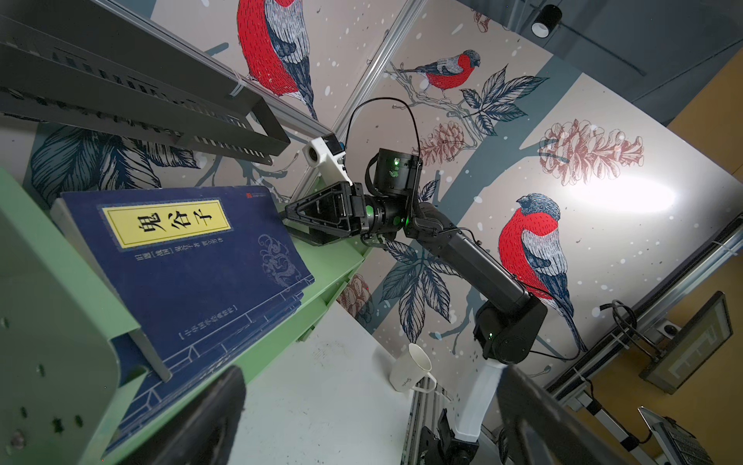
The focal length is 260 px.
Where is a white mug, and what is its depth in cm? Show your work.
Pixel: (411, 367)
Edges: (401, 391), (428, 358)
Apparent size = √((428 - 401)² + (391 - 358)²) = 43 px
Real size ≈ 11.7 cm
Distance from the camera = focal length × real size / apparent size = 260 × 11.7 / 43 = 70.7 cm
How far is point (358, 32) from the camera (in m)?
0.726
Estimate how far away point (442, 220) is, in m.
0.412
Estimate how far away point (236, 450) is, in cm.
41.4
